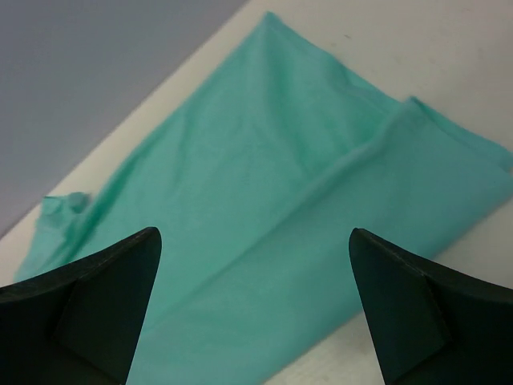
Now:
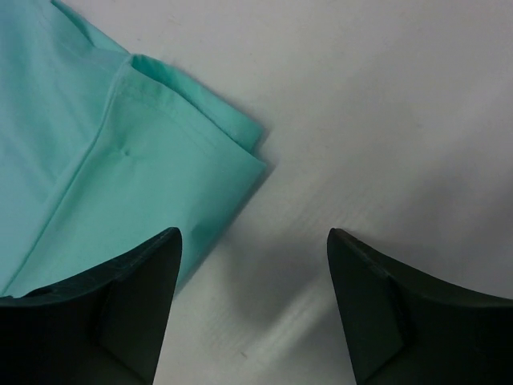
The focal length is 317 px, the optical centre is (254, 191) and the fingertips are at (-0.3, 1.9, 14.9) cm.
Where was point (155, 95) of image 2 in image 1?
[420, 126]
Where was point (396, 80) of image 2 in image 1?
out of view
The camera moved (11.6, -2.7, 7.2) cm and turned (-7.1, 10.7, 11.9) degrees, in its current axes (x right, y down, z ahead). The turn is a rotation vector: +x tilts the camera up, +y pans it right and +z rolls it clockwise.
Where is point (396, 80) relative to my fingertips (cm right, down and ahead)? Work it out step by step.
In image 1: out of view, so can't triangulate
Depth ≈ 14.7 cm
Right of the camera = (x - centre x) * depth / focal length = (396 - 254) * 14.7 / 317 = 6.6 cm
Down from the camera = (y - centre y) * depth / focal length = (80 - 191) * 14.7 / 317 = -5.1 cm
Offset = (right, down, depth) - fingertips = (6.6, -5.1, 14.7) - (-0.3, 1.9, 14.9) = (6.9, -7.0, -0.2) cm
Between the fingers? no
